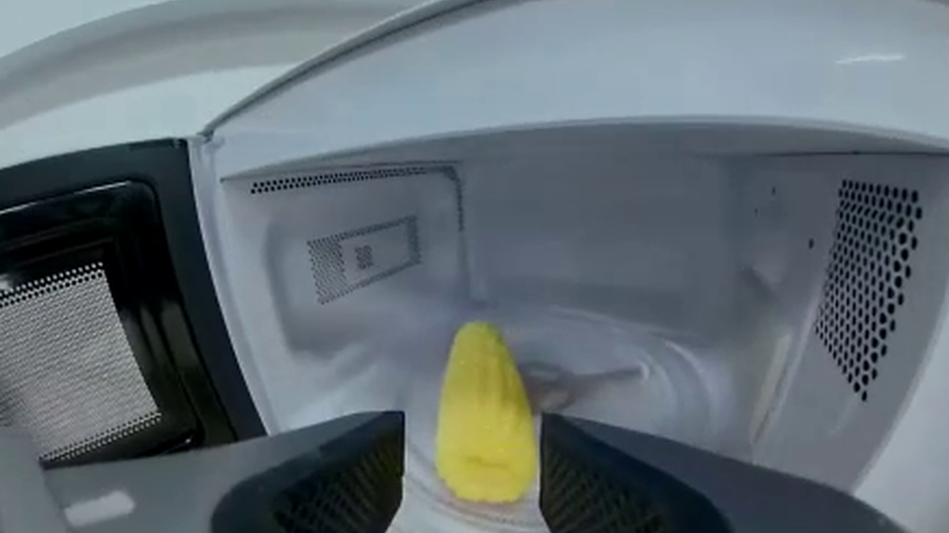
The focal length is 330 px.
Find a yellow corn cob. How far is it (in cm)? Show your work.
Position in the image: (488, 414)
Edge pixels: (438, 413), (532, 413)
Span in the image = 532 - 438 = 94 px
Actual span ≈ 4.7 cm
Depth = focal length · actual span / span in the image = 330 · 4.7 / 94 = 16.5 cm
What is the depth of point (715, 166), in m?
0.238
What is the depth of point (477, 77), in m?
0.073
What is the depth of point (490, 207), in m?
0.381
